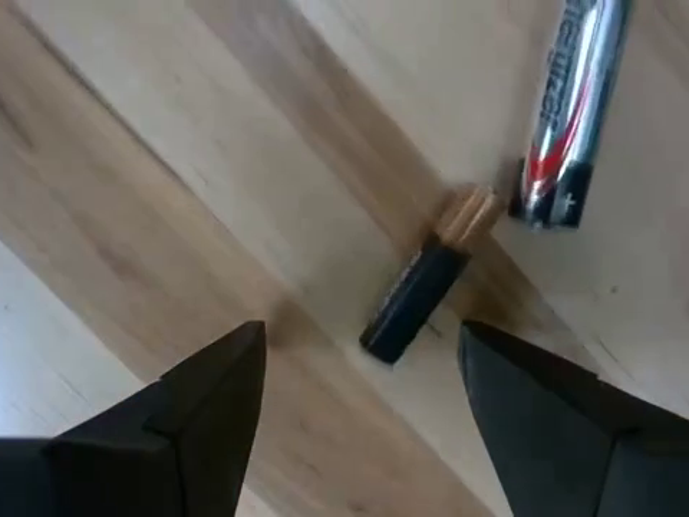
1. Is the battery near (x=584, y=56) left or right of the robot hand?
right
